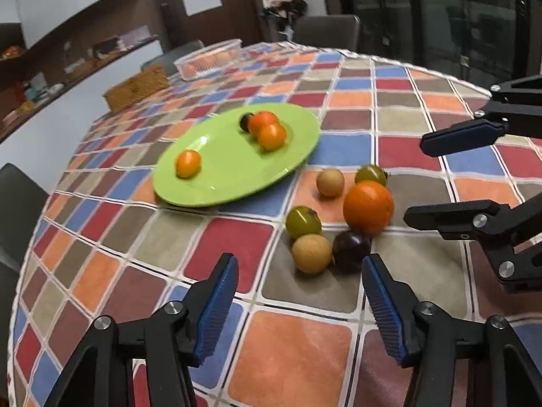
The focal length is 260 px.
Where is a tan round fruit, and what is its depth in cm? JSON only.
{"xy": [313, 252], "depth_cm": 17.0}
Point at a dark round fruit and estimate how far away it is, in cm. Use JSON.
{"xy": [350, 245], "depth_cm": 17.0}
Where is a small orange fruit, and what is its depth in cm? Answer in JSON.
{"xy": [369, 201], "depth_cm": 17.7}
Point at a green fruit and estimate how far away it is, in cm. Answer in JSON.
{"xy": [303, 220], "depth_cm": 19.0}
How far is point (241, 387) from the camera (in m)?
0.124
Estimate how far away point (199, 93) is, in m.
0.609
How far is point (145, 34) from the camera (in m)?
1.487
